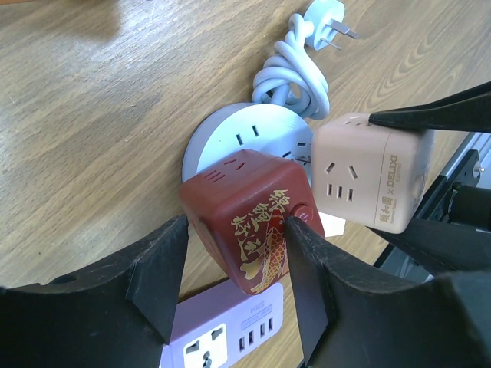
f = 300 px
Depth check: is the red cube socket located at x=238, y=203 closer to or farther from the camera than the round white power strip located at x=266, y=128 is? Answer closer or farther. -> Closer
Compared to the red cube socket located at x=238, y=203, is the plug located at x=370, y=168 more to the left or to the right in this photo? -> Right
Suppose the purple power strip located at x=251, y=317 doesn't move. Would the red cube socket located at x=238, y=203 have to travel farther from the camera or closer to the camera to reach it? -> Farther
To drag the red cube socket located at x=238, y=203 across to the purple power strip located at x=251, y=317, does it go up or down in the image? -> Down
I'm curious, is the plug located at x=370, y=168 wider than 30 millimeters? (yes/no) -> Yes
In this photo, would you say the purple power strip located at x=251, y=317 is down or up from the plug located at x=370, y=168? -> Down
